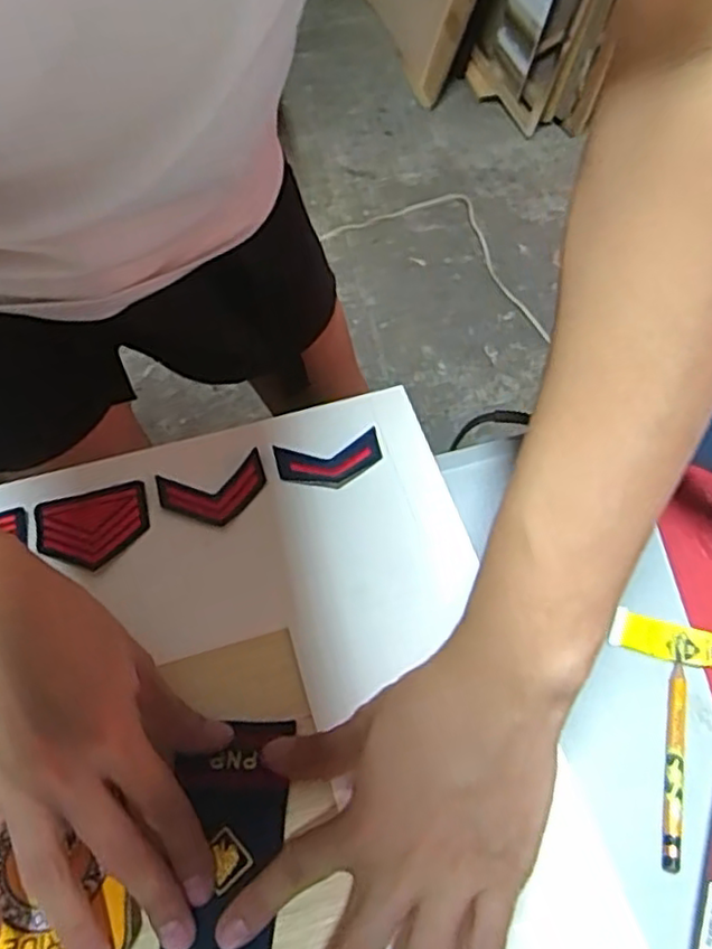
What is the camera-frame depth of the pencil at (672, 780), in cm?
36.5
